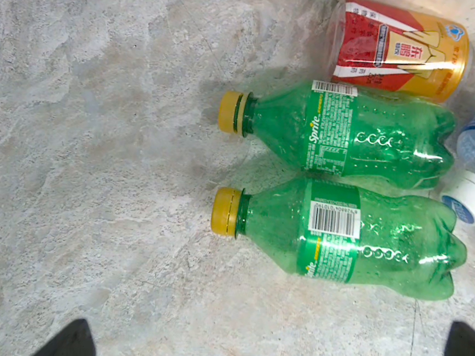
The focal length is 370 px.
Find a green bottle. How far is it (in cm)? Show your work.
Pixel: (342, 233)
Edge pixels: (213, 206), (465, 256)
Size in the image = sqrt((465 - 213)^2 + (256 - 206)^2) = 257 px
Physical size: about 16.1 cm
Depth = focal length * physical size / size in the image = 370 * 16.1 / 257 = 23.2 cm
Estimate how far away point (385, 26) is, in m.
0.256
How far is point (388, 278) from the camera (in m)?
0.227
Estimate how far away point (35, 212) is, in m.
0.285
